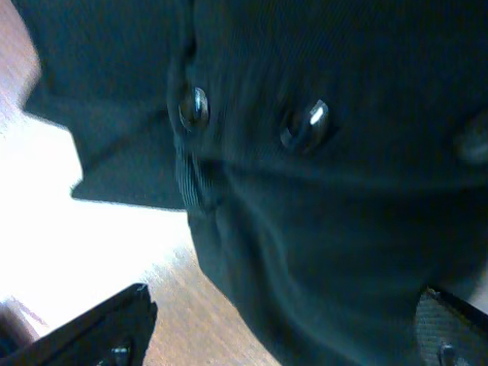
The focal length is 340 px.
Advance the TCP 21mm along its approach direction: would it remain short of the cloth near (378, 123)? (yes/no)
Answer: Yes
In this camera frame, is the cloth above or below where the gripper is pointing, i.e. should it move up or down?
Answer: up
From the wrist camera, does the cloth show up left or right of the gripper?
Answer: right
